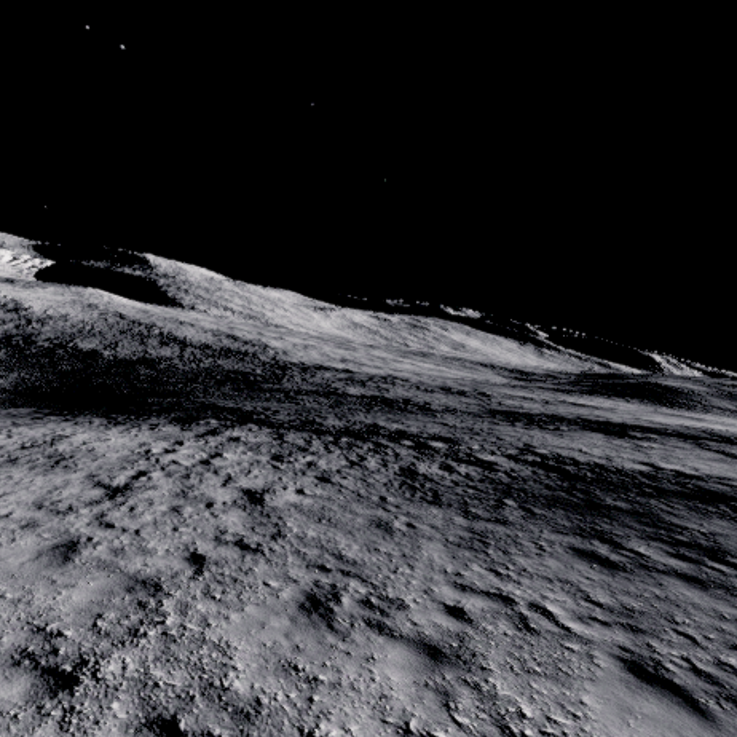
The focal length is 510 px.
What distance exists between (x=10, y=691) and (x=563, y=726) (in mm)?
5182

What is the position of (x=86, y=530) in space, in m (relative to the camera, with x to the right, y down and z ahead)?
(-4.98, 2.86, 9.15)

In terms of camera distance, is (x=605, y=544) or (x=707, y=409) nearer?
(x=605, y=544)

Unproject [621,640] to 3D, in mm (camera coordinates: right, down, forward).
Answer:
(3352, 3608, 7000)

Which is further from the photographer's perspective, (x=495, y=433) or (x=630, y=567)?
(x=495, y=433)

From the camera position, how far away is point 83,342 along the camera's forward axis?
76608mm

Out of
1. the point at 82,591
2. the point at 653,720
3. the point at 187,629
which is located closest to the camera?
the point at 653,720

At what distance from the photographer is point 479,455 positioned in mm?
20870

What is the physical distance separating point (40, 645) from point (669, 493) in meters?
15.9

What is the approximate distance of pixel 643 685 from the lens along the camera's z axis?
600 centimetres

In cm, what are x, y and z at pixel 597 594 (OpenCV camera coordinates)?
(368, 363, 846)

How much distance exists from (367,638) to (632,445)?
857 inches

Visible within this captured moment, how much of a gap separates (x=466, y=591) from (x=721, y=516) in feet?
30.1

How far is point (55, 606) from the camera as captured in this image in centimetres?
637

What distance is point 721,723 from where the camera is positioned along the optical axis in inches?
214

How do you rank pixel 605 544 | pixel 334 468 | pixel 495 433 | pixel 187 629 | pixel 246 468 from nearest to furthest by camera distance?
pixel 187 629
pixel 605 544
pixel 246 468
pixel 334 468
pixel 495 433

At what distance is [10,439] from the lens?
62.0 ft

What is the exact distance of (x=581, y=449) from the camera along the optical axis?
75.3ft

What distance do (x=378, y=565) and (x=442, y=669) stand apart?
3.00 metres

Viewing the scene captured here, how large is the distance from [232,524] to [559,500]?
894cm

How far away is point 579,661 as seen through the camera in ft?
20.9

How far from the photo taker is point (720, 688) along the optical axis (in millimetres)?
6081
